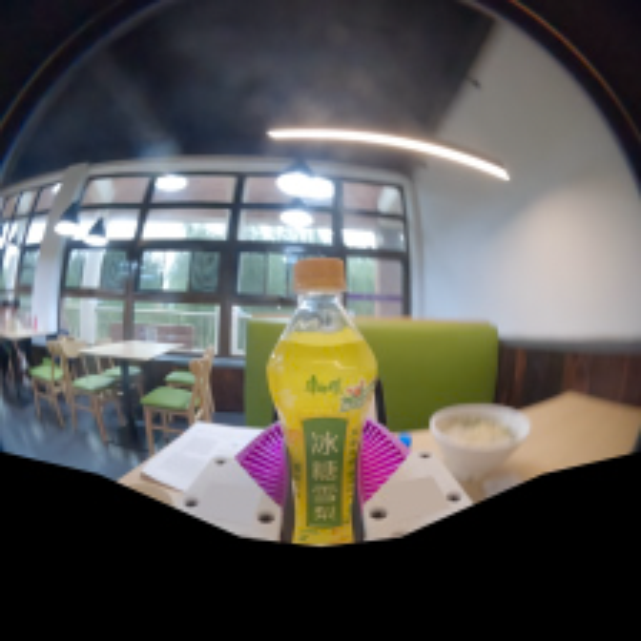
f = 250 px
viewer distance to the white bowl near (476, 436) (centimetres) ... 32.5
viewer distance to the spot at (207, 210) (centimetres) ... 276.3
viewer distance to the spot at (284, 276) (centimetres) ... 294.3
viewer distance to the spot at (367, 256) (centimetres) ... 308.1
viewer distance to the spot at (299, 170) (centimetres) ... 166.5
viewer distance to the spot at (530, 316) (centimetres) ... 110.7
